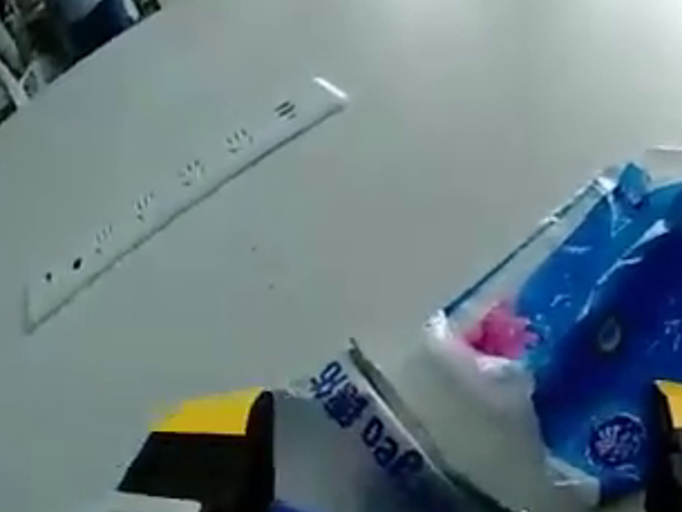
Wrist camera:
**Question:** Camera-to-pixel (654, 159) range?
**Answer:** around 0.208 m

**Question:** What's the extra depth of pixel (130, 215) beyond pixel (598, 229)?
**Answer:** around 0.142 m

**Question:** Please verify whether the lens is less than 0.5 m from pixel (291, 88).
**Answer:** yes

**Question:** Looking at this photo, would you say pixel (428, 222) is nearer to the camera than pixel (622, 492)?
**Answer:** no

